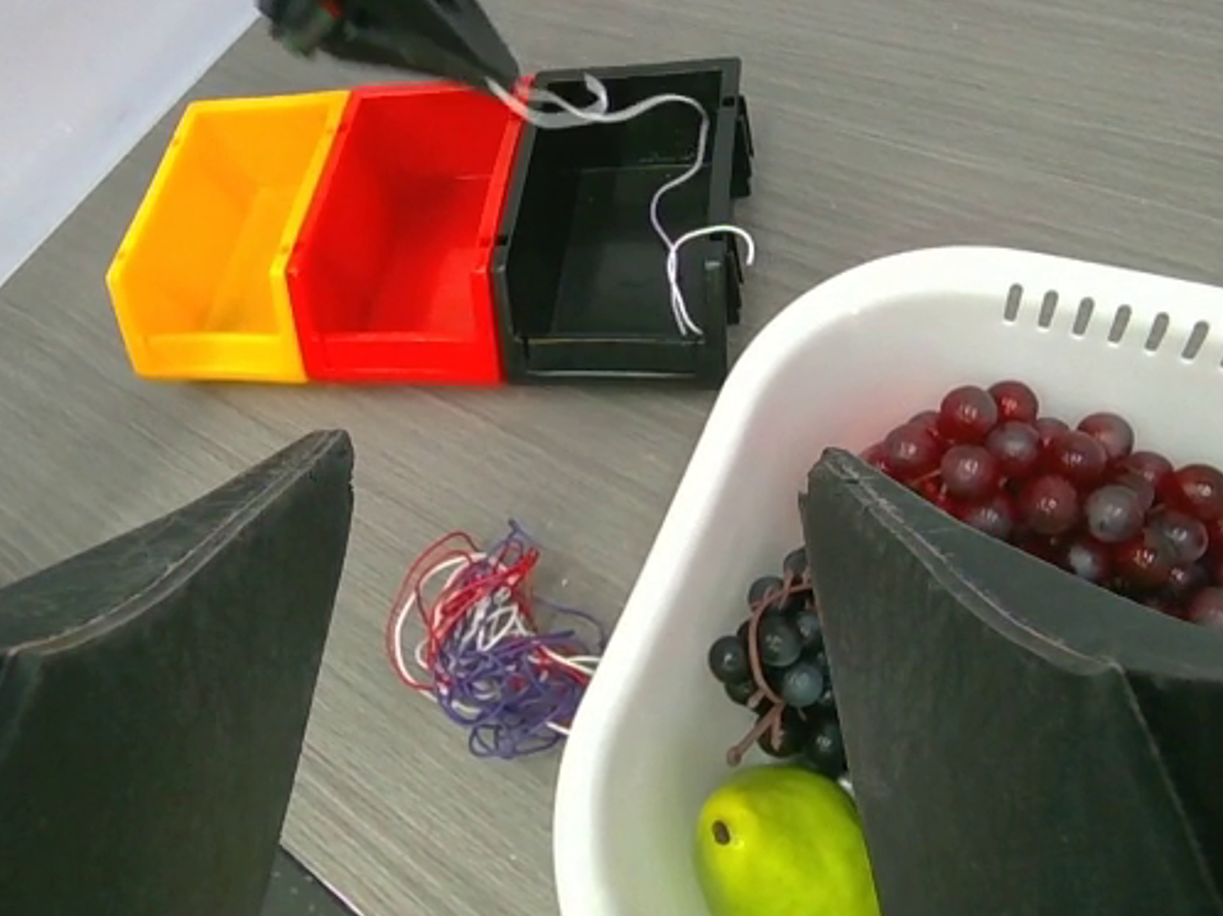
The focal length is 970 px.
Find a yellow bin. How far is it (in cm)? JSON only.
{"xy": [197, 278], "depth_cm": 61.7}
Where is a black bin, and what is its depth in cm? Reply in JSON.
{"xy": [583, 313], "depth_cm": 55.7}
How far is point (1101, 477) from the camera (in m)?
0.345
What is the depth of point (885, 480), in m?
0.127
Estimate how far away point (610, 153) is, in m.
0.593
